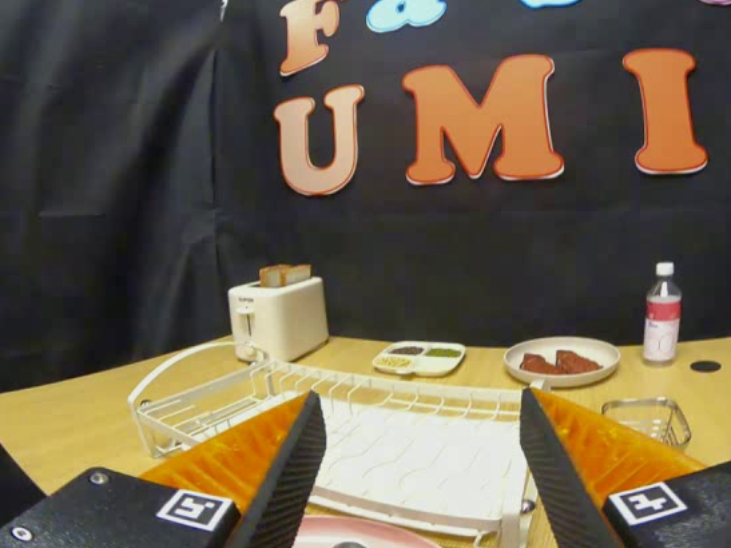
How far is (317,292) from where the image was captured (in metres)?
0.858

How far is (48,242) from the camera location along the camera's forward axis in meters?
0.853

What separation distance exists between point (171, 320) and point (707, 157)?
1.322 meters

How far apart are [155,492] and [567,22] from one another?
3.382 ft

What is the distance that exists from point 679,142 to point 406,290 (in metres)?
0.676

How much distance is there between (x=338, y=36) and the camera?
0.993m

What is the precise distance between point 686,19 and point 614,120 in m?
0.343

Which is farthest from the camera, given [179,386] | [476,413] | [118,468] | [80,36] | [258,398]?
[80,36]

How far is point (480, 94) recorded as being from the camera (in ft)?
2.720

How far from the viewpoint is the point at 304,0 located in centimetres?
103.7

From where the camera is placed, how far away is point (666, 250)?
2.243ft

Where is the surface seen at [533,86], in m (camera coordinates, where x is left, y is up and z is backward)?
(-0.341, 0.437, -0.770)

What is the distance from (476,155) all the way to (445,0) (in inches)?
18.44

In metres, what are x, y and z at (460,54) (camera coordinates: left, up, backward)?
(-0.202, 0.557, -0.840)

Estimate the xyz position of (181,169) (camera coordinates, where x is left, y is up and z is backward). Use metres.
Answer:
(0.527, 0.318, -1.124)

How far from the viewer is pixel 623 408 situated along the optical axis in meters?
0.456

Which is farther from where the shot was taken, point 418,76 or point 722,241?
point 418,76

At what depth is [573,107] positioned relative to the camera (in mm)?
737

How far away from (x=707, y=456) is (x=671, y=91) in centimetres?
75.5

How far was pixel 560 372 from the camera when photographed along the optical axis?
23.45 inches

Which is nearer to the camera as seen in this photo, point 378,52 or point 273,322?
point 273,322

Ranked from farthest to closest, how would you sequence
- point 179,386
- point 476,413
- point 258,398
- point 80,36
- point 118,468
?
point 80,36
point 179,386
point 258,398
point 476,413
point 118,468
